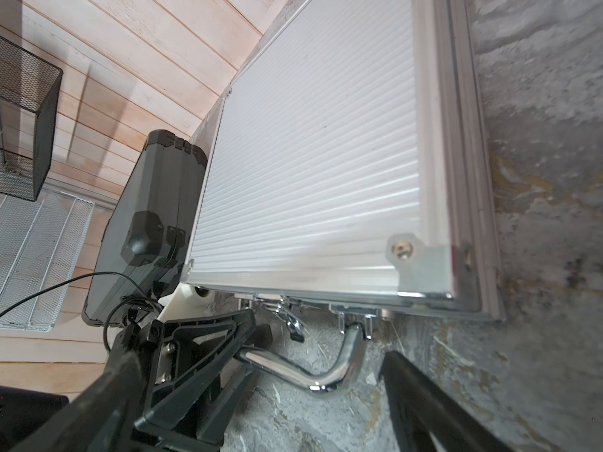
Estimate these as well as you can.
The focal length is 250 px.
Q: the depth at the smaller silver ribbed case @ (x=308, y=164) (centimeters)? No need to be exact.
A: 14 centimeters
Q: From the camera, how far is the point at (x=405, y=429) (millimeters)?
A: 92 millimeters
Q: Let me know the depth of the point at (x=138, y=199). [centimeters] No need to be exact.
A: 31 centimeters
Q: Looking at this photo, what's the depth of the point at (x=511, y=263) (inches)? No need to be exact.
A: 5 inches
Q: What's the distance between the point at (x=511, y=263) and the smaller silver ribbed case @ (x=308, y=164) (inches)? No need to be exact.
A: 4 inches
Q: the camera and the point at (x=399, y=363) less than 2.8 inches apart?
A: No
